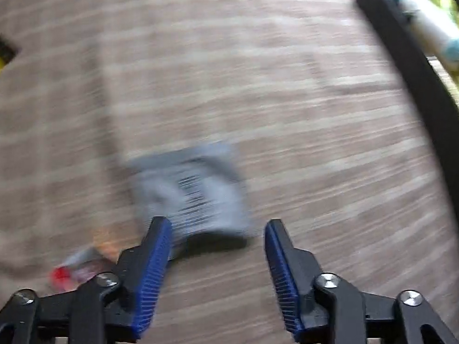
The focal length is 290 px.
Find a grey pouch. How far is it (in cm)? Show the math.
Position in the image: (192, 190)
Edge pixels: (137, 211), (245, 186)
Span in pixels = √((245 − 137)² + (211 − 186)²) = 111 px
Real span ≈ 8.2 cm
Distance = focal length × real span / span in pixels = 290 × 8.2 / 111 = 21.4 cm
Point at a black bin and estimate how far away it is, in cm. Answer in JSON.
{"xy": [425, 91], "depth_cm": 26.3}
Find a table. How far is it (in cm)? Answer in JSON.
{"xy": [262, 40], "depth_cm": 26.9}
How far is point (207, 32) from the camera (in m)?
0.262
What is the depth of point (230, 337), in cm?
17.4
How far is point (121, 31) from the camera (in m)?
0.248
